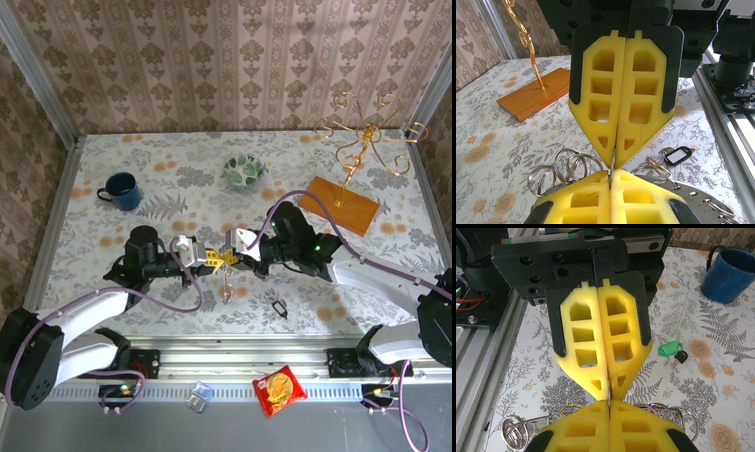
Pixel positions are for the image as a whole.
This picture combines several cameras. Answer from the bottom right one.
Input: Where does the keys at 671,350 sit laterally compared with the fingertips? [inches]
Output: 4.4 right
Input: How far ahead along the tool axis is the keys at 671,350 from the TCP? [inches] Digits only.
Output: 8.2
